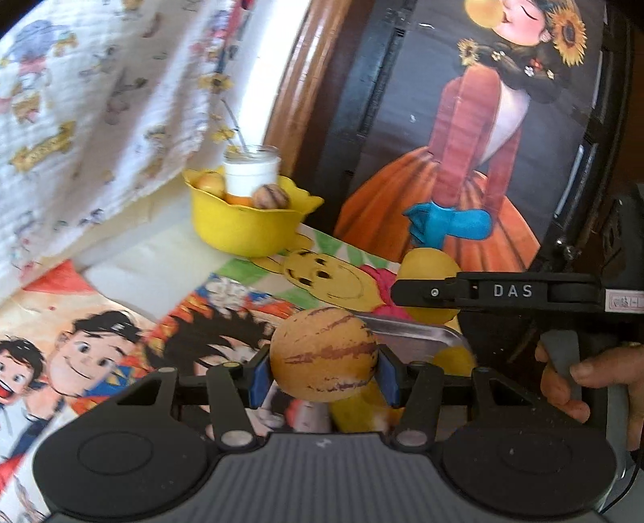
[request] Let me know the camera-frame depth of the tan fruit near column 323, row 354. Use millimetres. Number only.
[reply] 116
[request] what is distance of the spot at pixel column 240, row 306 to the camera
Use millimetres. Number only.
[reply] 344
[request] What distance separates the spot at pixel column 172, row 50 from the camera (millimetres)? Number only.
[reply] 248
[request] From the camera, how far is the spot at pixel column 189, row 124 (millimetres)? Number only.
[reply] 356
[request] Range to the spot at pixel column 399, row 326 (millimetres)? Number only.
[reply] 381
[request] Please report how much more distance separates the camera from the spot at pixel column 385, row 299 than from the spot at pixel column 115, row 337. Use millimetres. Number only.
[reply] 236
